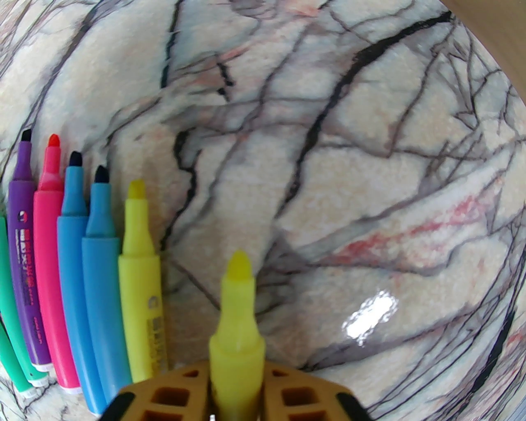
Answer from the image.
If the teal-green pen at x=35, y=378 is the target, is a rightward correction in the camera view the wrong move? yes
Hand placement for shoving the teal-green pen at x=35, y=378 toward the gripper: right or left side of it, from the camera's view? left
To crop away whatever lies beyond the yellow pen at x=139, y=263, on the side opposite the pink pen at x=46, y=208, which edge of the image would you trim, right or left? right
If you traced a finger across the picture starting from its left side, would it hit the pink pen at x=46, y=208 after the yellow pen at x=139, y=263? no
